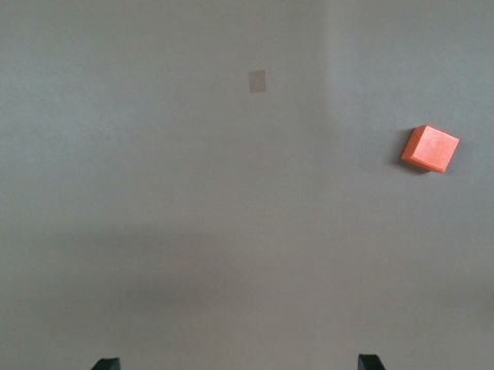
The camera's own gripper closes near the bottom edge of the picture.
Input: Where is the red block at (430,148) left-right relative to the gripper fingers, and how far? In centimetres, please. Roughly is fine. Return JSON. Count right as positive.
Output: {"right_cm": 22}
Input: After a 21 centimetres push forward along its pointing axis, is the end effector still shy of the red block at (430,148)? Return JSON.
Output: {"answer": true}
